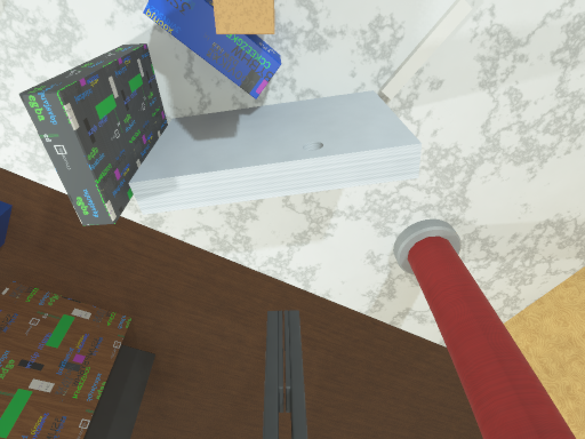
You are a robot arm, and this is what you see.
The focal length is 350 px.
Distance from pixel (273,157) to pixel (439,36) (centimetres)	21.6
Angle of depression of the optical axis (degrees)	55
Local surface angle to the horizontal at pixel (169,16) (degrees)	0
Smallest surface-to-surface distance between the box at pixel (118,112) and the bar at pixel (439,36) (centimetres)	23.1
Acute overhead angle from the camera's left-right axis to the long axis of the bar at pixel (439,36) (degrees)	53
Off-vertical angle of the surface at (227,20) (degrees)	90
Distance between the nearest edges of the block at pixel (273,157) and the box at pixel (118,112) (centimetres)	0.6
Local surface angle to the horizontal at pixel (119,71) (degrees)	90
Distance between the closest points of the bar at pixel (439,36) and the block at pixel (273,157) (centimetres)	0.6
